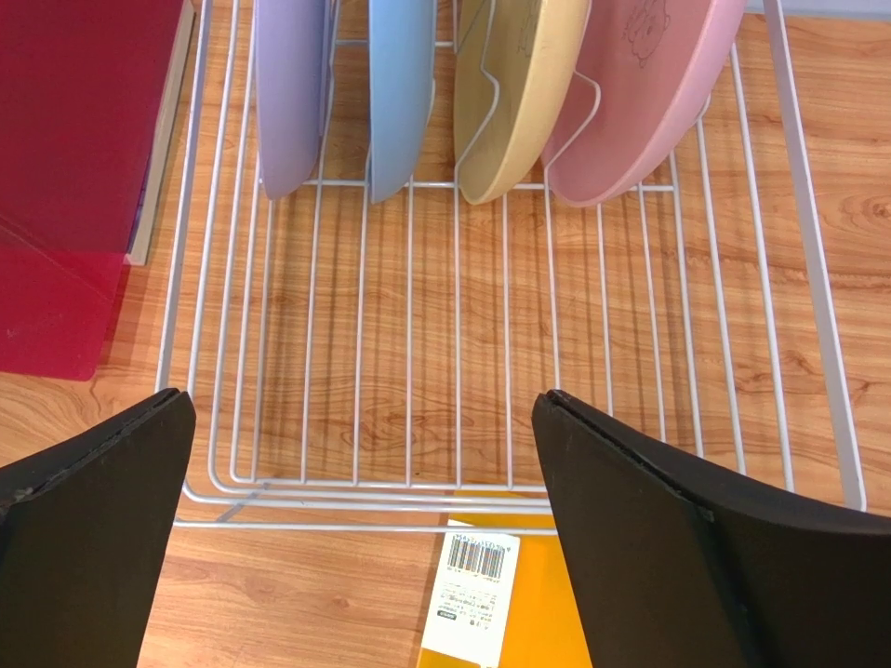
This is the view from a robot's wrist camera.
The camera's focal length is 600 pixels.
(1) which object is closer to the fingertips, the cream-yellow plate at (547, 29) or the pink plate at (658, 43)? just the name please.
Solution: the cream-yellow plate
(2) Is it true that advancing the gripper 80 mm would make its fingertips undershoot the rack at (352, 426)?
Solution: yes
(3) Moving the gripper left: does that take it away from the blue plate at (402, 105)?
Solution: yes
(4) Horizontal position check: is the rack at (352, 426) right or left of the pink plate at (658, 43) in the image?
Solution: left
